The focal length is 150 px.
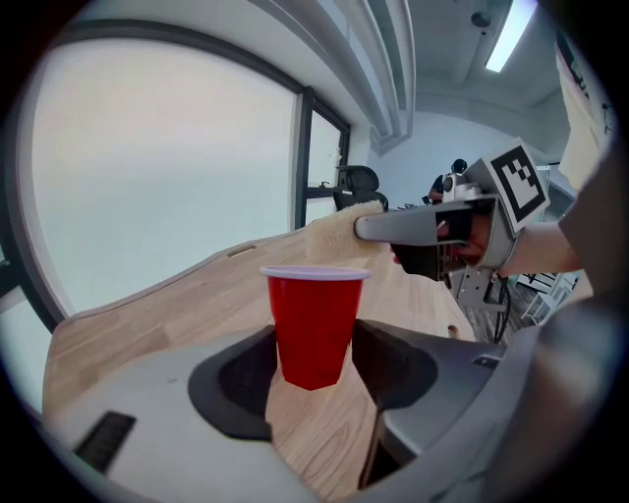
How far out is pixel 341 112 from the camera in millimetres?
1232

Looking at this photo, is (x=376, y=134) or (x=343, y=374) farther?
(x=376, y=134)

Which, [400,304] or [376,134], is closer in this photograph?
[400,304]

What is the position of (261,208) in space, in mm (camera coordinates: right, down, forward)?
(-360, -271, 1001)

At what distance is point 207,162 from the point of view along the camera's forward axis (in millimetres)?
594

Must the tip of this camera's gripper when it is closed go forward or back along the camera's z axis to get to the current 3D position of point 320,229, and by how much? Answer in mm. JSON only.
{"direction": "forward", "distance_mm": 49}

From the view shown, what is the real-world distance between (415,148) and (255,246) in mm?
2969

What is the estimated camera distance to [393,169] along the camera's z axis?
2283 millimetres

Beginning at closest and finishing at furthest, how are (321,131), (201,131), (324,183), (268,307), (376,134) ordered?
(268,307) → (201,131) → (321,131) → (324,183) → (376,134)

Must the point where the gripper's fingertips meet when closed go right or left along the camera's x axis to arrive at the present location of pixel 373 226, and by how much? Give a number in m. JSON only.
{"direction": "right", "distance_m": 0.047}

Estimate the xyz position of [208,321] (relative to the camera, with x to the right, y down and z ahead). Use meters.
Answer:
(-0.201, 0.145, 0.235)

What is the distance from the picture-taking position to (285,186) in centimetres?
113.0

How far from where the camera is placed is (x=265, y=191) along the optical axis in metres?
0.98

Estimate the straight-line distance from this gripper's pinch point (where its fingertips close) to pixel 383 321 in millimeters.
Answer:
237

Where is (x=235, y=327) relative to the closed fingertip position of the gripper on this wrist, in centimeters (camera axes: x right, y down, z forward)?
(-15.1, 9.6, 12.6)

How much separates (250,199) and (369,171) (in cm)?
74.6

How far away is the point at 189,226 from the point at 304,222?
0.89m

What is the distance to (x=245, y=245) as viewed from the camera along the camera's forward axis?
566 millimetres

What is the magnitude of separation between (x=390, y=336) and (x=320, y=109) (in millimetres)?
1617

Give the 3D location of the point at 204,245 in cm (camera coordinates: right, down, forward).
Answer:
(-59.7, -1.1, 71.7)

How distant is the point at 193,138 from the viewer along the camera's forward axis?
1.589 ft

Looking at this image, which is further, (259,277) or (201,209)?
(201,209)

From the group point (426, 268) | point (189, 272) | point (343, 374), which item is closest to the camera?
point (426, 268)

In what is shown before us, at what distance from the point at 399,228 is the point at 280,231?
118.9 centimetres

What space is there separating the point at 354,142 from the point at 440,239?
2.06 m

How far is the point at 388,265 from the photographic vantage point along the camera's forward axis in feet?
1.62

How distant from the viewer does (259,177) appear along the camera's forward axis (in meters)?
0.90
